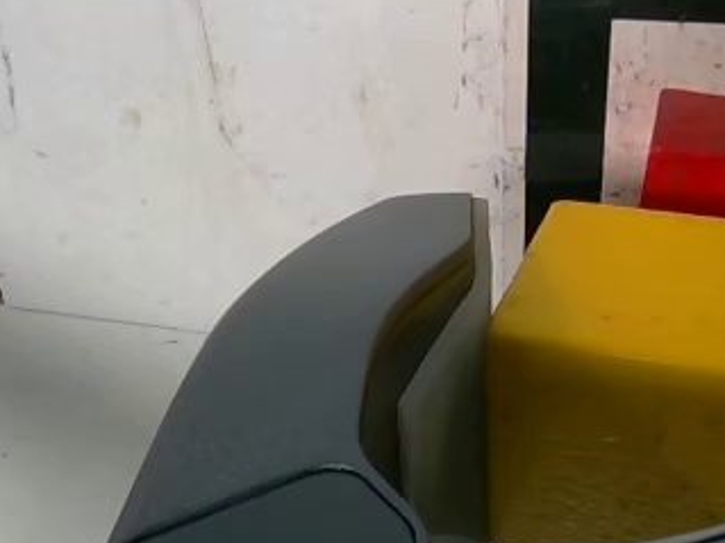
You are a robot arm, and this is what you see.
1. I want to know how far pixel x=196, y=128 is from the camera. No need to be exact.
Pixel x=196, y=128 lies at roughly 23cm from the camera.
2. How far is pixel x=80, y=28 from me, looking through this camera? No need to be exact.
Pixel x=80, y=28 lies at roughly 23cm from the camera.
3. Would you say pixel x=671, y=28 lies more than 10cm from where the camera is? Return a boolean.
true
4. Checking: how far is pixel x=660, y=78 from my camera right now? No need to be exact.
Seen from the camera, pixel x=660, y=78 lies at a depth of 19cm.
